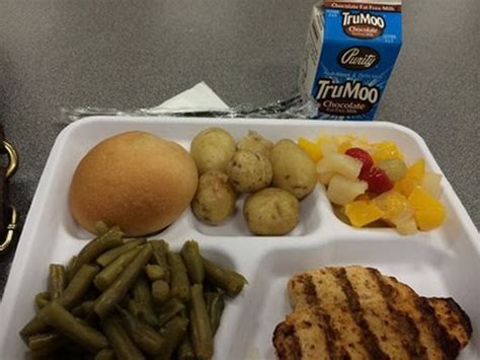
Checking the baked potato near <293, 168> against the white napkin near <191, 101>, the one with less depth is the baked potato.
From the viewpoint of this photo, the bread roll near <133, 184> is 47 cm away.
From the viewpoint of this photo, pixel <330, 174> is 51 cm away.
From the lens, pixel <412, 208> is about 49 cm away.
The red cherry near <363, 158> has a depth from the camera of 50 cm.
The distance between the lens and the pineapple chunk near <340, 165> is 50 cm.
